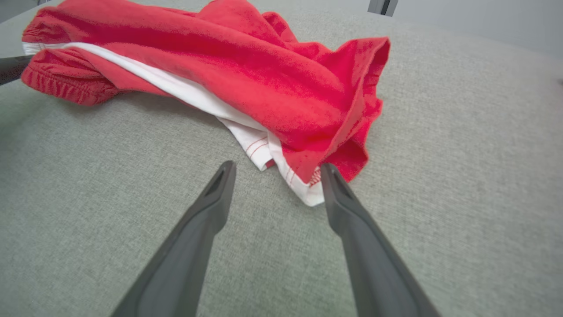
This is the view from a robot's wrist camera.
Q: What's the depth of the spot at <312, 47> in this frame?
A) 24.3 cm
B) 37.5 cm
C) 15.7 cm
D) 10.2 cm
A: C
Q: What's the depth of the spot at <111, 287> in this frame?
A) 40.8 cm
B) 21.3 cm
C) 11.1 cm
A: C
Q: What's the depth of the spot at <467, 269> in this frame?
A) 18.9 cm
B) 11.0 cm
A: B
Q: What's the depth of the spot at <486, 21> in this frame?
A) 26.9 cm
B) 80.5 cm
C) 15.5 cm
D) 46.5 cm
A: D
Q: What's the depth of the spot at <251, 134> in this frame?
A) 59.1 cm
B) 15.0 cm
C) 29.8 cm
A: B
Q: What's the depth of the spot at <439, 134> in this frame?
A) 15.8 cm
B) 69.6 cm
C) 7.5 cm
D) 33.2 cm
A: A
